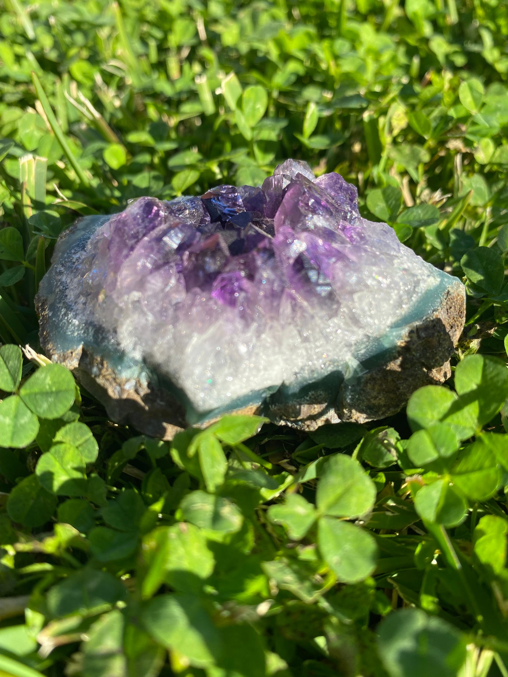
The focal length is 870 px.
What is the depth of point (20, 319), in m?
0.221
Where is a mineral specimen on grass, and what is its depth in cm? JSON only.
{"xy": [247, 308], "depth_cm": 17.7}
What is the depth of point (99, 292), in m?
0.185
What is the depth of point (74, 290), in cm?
19.2
